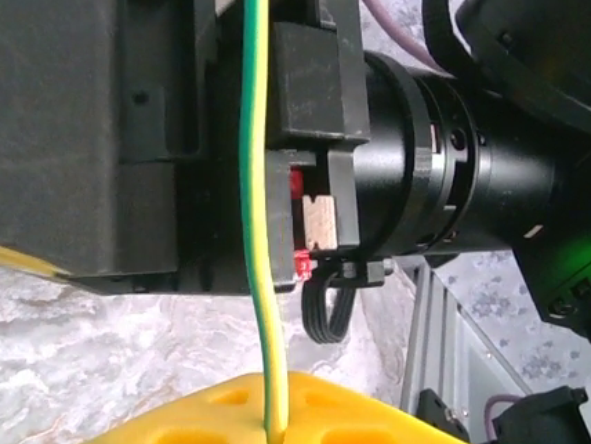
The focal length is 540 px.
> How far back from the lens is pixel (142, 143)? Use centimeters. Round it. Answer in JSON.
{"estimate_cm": 10}
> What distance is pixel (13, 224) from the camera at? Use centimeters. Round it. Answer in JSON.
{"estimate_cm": 8}
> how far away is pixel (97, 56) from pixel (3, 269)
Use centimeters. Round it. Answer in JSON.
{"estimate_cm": 22}
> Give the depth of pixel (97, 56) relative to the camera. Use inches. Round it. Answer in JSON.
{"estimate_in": 3}
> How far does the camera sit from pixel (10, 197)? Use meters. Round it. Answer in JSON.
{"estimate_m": 0.08}
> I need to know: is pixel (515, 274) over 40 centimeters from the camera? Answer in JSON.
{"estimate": true}
